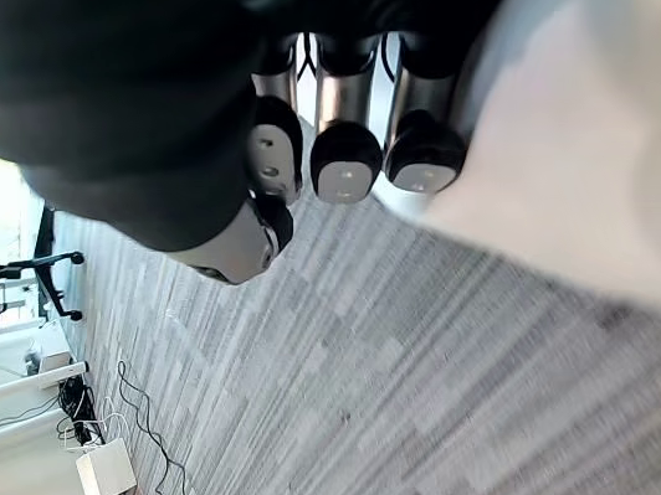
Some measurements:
Prompt: If you stretched a string from point (577, 1) straight to point (454, 81), how long would it be?
Response: 3.3 cm

Prompt: If you stretched a string from point (86, 153) straight to point (467, 149), how long would it be?
Response: 11.3 cm

Prompt: If you stretched a string from point (321, 340) straight to point (478, 205), how long would it be?
Response: 73.1 cm

Prompt: Is point (321, 340) nearer to the camera than point (86, 153), or the other way round?
Response: point (86, 153)

Prompt: what depth is point (454, 81) at
Response: 11.7 cm

Prompt: Which is closest to the camera between point (478, 205) and point (577, 1)?
Response: point (577, 1)

Prompt: Verify: point (127, 44) has smaller depth from the camera than point (467, 149).
Response: yes

